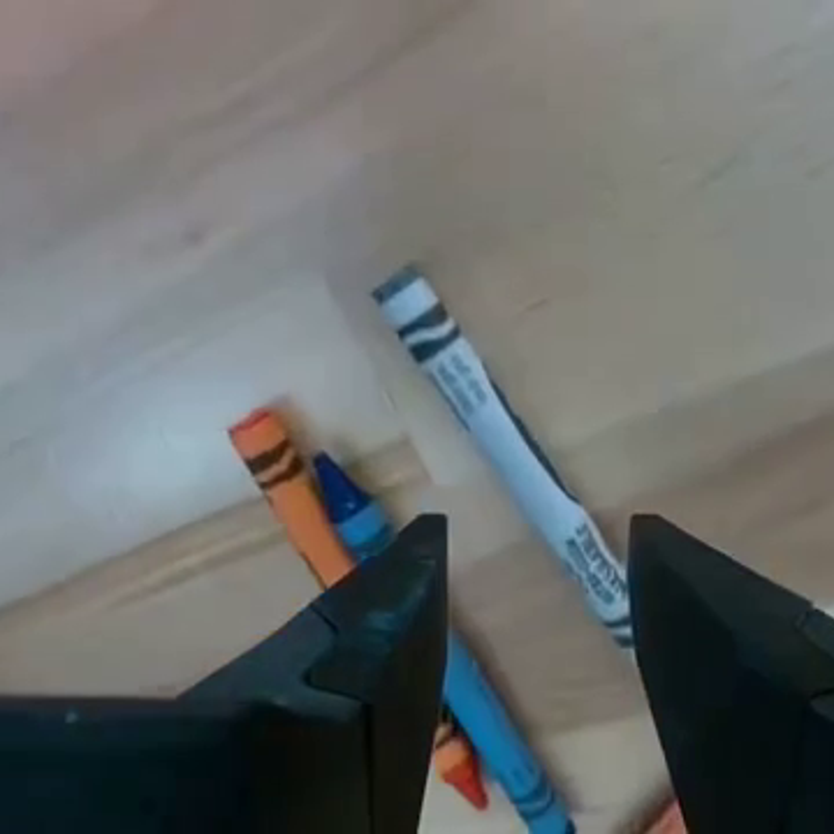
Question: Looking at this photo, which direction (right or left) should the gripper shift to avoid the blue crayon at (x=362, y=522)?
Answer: right

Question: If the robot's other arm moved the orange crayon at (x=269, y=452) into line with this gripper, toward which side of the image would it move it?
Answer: right

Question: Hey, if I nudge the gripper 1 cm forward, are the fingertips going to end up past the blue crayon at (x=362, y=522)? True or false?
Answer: false

